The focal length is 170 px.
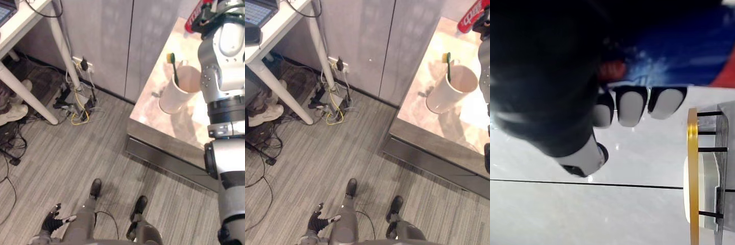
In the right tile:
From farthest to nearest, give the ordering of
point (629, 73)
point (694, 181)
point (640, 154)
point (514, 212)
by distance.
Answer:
point (514, 212) > point (640, 154) > point (694, 181) > point (629, 73)

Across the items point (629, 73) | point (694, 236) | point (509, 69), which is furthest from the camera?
point (694, 236)

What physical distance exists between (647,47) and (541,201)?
64.6 centimetres

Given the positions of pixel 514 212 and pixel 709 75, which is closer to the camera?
pixel 709 75

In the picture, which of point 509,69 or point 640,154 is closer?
point 509,69

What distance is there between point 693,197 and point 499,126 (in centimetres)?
25.7

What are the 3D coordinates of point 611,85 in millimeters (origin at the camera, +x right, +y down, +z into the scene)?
(0, -21, 97)

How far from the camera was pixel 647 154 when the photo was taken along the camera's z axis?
14.78 inches

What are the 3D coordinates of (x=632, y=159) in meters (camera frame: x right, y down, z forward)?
(0.049, 0.087, 0.395)

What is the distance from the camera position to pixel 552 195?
54.9 cm

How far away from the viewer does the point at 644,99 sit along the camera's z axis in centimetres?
11.2

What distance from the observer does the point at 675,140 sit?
0.340 m

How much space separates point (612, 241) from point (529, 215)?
336 mm

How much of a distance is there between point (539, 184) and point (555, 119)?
57.7cm

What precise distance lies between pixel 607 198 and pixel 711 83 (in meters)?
0.449

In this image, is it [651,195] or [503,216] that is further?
[503,216]

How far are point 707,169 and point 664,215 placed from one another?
0.222 meters

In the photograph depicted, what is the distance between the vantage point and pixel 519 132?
63 mm

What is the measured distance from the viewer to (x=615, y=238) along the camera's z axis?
1.660 feet

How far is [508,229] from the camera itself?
2.437 feet

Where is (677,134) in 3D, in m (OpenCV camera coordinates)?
(0.134, 0.024, 0.335)

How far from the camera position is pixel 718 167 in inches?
9.84

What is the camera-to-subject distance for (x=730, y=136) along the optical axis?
0.964 ft
